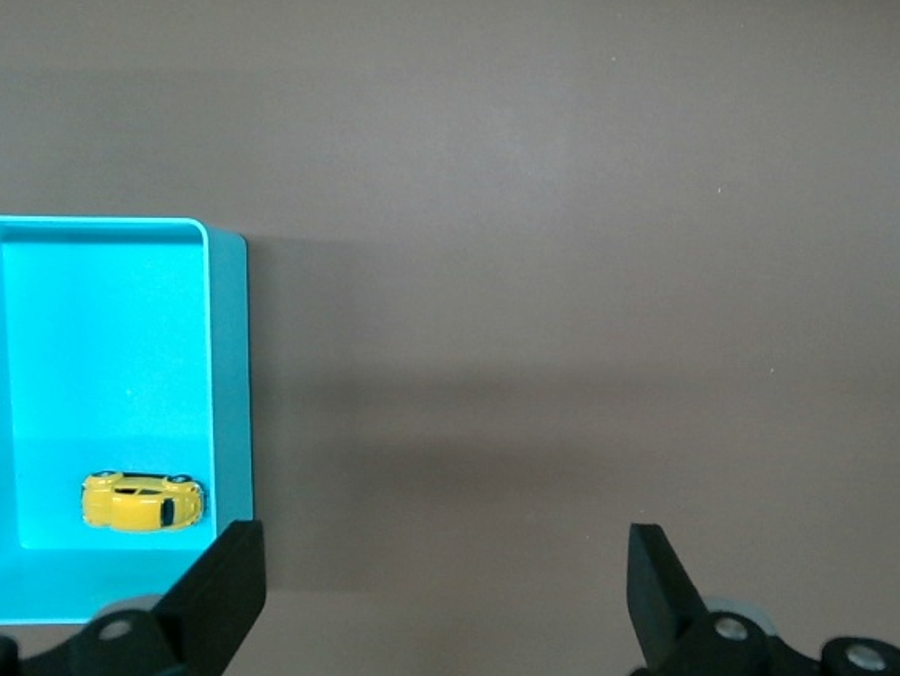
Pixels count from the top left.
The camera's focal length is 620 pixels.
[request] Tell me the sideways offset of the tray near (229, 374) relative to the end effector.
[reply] 8 inches to the left
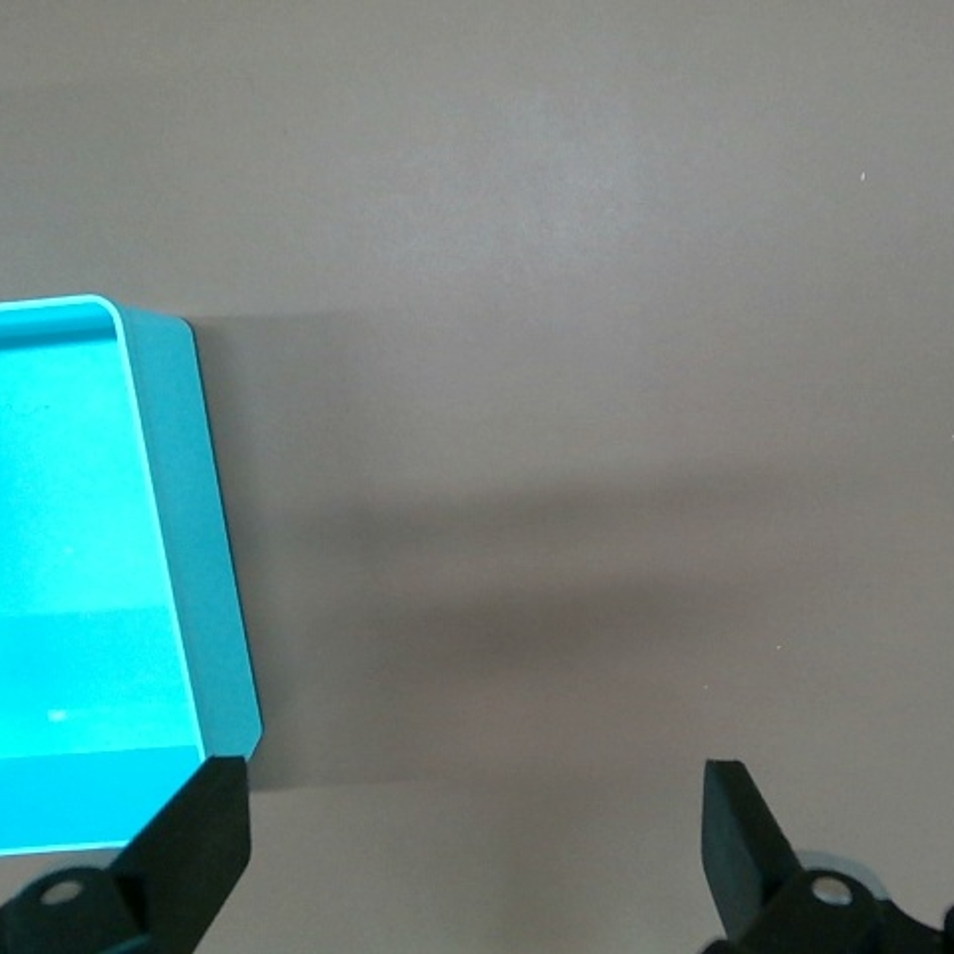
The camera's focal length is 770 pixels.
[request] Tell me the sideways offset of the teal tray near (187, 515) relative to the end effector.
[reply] 8 inches to the left
